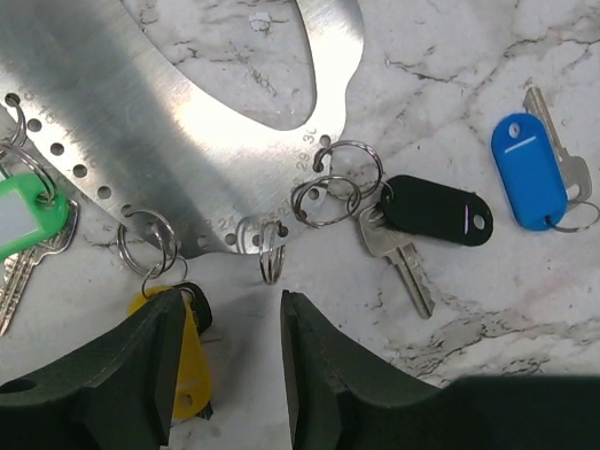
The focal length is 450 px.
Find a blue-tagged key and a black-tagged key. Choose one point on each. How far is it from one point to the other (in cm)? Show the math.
Blue-tagged key: at (524, 156), depth: about 17.7 cm
Black-tagged key: at (420, 206), depth: about 16.9 cm
Gap in the image plane: about 4.9 cm
Depth gap = 17.7 - 16.9 = 0.8 cm
Total distance = sqrt(gap in the image plane^2 + depth gap^2) = sqrt(4.9^2 + 0.8^2) = 5.0 cm
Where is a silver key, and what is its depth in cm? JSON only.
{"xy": [383, 242], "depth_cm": 17.4}
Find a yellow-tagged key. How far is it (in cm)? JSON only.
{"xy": [193, 395], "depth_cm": 15.7}
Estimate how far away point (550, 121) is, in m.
0.180
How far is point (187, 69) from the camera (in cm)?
15.2
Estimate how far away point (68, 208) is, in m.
0.149
